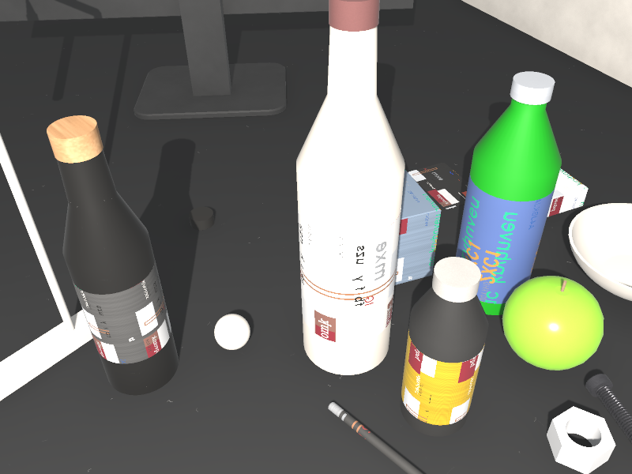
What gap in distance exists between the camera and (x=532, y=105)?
45.7 centimetres

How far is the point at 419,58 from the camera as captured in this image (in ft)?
3.370

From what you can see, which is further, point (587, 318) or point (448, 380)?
point (587, 318)

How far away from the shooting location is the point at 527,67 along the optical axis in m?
0.993

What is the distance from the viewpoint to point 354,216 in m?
0.410

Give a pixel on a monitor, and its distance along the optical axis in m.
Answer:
[203,52], 0.868 m

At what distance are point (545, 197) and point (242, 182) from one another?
0.375m

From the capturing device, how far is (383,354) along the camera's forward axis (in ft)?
1.714

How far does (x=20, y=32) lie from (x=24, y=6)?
35.0 centimetres

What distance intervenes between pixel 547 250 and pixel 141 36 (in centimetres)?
83.7

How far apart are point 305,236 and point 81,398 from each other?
0.766 ft

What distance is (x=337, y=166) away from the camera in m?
0.395

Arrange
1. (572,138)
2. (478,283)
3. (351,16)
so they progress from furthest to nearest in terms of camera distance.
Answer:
(572,138)
(478,283)
(351,16)

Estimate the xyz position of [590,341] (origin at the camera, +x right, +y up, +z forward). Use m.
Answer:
(0.213, -0.081, 0.476)

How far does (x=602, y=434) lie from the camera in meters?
0.445

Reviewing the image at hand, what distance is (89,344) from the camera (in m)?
0.546

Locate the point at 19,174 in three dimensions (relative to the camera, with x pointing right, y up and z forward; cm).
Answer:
(-37.2, 7.9, 76.7)

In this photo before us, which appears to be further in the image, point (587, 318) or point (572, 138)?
point (572, 138)
